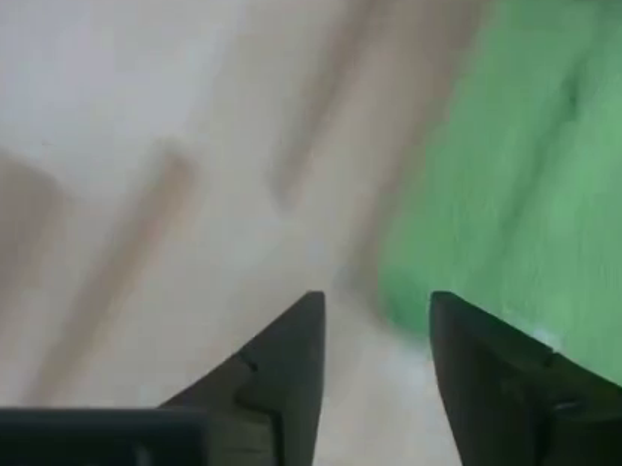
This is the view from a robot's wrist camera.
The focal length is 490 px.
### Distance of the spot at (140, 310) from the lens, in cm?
16.1cm

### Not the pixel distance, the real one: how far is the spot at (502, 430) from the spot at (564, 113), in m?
0.160m

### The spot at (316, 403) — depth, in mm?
91mm

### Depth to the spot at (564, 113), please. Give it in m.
0.190m

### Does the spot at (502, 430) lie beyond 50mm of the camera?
Yes

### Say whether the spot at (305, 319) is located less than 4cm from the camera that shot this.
No

